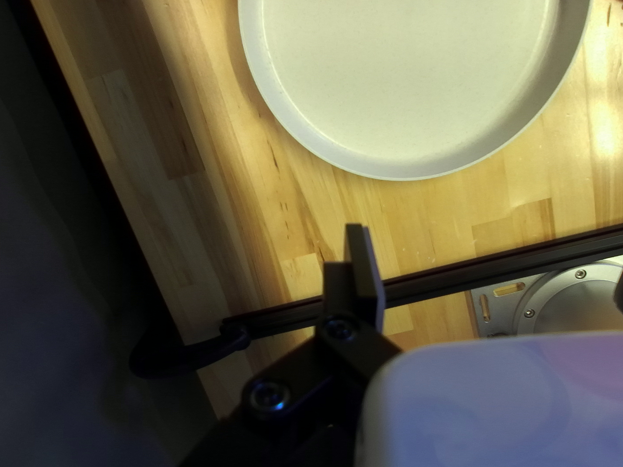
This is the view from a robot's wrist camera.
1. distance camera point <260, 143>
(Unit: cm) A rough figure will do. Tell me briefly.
The depth of point <260, 143> is 39 cm.
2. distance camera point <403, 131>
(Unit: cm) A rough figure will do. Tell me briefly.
The depth of point <403, 131> is 38 cm.
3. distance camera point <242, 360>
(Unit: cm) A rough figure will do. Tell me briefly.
The depth of point <242, 360> is 46 cm.
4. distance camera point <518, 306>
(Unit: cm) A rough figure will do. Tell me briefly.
The depth of point <518, 306> is 43 cm.
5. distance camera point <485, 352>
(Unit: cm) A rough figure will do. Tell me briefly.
The depth of point <485, 352> is 8 cm.
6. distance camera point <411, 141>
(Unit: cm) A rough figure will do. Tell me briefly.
The depth of point <411, 141> is 38 cm.
